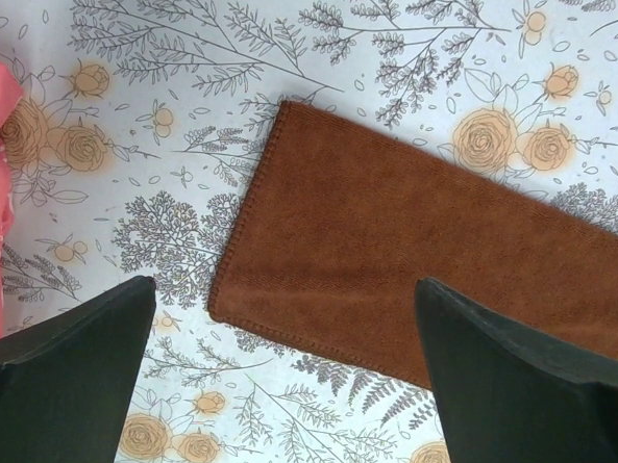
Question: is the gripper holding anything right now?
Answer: no, its fingers are open and it isn't gripping anything.

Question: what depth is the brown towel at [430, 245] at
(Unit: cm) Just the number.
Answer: 28.5

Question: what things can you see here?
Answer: a brown cloth on a white floral-patterned surface, a bit of something pinkish-red at the left edge, and the two dark gripper fingers.

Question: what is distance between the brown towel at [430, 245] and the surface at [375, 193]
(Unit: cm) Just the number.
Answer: 4.9

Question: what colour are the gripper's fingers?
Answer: black or dark grey

